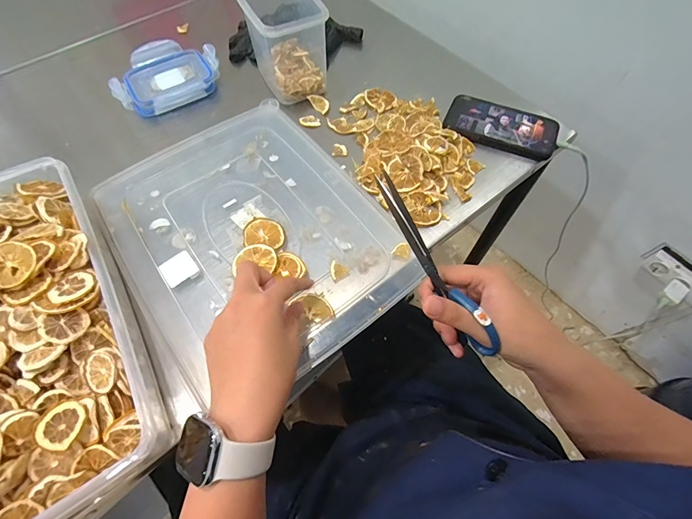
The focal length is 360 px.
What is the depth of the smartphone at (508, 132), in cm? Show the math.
Edges: (446, 114), (557, 146)
Physical size across the view ~ 16.6 cm
Size in the image = sqrt((557 - 446)**2 + (146 - 114)**2) = 116 px
Depth = focal length * physical size / size in the image = 360 * 16.6 / 116 = 51.5 cm
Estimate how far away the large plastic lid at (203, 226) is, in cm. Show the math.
Edges: (147, 330), (386, 215)
Physical size across the view ~ 32.2 cm
Size in the image = sqrt((386 - 147)**2 + (330 - 215)**2) = 265 px
Depth = focal length * physical size / size in the image = 360 * 32.2 / 265 = 43.7 cm
